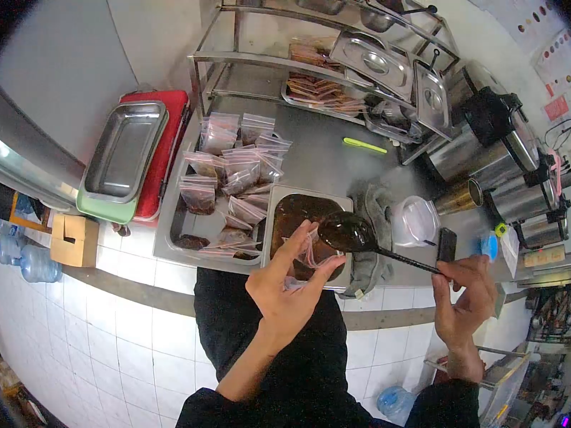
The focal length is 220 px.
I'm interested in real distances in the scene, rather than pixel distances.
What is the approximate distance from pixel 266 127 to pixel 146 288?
119.5 centimetres

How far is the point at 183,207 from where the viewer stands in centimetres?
41.9

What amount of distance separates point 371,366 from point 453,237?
3.920ft

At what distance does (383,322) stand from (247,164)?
141.0 cm

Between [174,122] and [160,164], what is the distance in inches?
4.55

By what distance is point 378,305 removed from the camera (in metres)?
1.259

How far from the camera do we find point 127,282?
1.049 m

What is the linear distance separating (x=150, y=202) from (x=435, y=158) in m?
0.783

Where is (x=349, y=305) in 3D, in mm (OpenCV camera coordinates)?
(386, 559, 1212)

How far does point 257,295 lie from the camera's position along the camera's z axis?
0.692 ft

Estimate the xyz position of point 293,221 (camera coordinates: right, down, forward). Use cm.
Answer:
(1.3, 1.4, 37.5)

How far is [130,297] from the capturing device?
104.9 cm

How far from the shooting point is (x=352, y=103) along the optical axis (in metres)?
0.476

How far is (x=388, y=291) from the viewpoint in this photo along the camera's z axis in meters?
1.249

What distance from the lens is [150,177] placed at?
42.5 cm

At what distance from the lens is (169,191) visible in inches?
16.92

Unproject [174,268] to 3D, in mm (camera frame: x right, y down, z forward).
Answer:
(-644, 307, 1125)
